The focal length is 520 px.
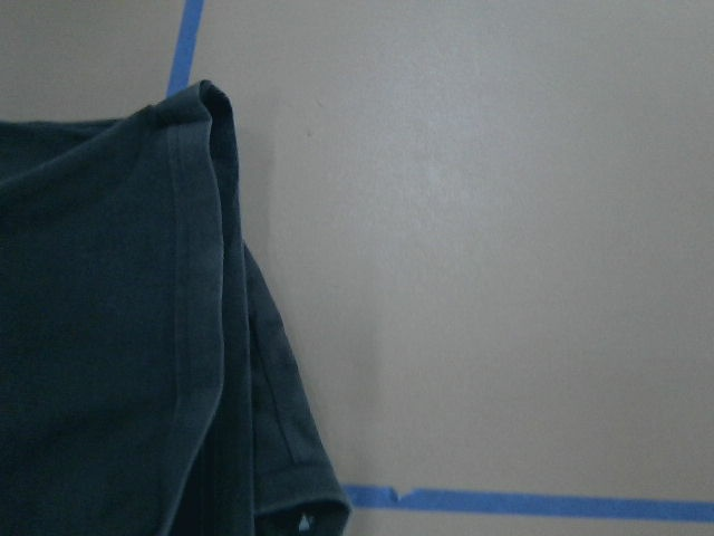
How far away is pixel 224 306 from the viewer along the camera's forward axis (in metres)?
0.242

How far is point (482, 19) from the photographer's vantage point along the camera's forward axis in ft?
1.104

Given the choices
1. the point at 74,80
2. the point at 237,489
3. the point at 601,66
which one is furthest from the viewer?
the point at 601,66

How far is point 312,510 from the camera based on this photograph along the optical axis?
22.7cm

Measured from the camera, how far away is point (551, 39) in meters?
0.342

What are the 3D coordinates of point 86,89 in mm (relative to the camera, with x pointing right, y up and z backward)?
(-144, 94, -273)

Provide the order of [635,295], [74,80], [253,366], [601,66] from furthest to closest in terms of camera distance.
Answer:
[601,66], [635,295], [74,80], [253,366]

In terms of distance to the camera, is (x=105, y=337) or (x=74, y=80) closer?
(x=105, y=337)

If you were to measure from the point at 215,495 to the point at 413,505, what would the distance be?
89 millimetres

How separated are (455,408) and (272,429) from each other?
0.090 metres

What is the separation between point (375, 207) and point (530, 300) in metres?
0.099

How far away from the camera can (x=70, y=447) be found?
212 millimetres

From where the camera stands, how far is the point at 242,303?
243 mm

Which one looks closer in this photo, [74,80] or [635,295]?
[74,80]

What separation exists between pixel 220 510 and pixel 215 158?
0.540 ft

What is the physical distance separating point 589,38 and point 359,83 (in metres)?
0.169

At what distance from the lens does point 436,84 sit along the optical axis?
12.37 inches

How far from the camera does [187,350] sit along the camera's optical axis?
0.758ft

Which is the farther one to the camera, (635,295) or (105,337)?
(635,295)

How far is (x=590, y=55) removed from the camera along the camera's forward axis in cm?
34.4

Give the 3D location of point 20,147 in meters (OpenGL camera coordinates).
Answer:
(-0.163, 0.057, -0.248)

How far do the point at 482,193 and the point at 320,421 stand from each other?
0.155 meters

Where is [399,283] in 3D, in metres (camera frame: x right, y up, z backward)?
(0.022, -0.009, -0.271)
